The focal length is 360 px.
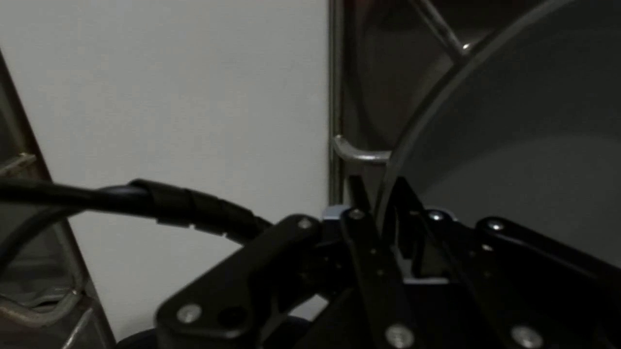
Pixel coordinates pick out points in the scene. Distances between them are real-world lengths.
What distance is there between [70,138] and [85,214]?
0.051 meters

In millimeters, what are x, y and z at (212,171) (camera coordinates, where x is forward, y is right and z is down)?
(221, -62, -3)

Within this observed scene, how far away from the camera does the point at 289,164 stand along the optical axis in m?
0.224

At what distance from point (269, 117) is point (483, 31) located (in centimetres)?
13.3

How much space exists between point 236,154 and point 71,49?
0.330ft

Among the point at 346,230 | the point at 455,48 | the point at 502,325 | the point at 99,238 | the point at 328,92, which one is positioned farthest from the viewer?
the point at 99,238

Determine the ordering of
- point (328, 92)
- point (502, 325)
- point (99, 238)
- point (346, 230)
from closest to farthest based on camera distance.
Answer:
point (502, 325)
point (346, 230)
point (328, 92)
point (99, 238)

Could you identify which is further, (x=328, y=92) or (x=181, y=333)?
(x=328, y=92)

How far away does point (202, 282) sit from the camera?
9.7 cm

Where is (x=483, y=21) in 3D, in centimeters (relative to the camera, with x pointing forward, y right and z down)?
(20.2, 9.7, -8.8)

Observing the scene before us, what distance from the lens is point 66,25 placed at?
0.182 meters

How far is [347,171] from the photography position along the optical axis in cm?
23.4

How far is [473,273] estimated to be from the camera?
96 mm

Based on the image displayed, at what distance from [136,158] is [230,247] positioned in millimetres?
84

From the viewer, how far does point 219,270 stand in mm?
103

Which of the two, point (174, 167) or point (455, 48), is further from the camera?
point (174, 167)

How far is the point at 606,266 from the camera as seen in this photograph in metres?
0.105

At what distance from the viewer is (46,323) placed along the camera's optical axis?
0.734 feet

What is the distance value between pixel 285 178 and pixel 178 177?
6.6cm

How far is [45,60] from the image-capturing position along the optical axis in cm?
18.7

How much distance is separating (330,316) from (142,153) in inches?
6.69

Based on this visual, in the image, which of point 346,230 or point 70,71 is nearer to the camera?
point 346,230

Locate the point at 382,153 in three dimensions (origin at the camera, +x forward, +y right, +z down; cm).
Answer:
(19.5, 3.8, -1.3)
